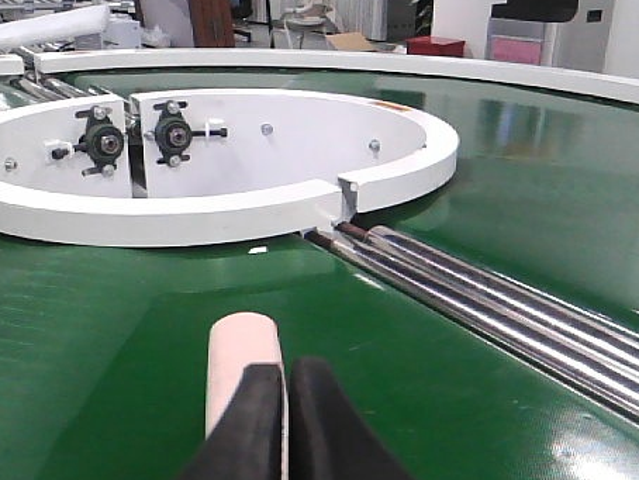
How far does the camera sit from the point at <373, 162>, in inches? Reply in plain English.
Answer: Relative to the camera, the point at <373, 162> sits at a depth of 42.1 inches.
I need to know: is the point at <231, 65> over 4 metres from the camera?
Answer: No
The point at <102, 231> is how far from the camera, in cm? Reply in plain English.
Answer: In this image, the depth of the point at <102, 231> is roughly 60.7 centimetres.
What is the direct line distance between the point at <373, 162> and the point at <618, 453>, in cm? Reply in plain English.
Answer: The Euclidean distance from the point at <373, 162> to the point at <618, 453> measures 72.6 centimetres.
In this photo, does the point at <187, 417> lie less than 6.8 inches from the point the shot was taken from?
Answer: No
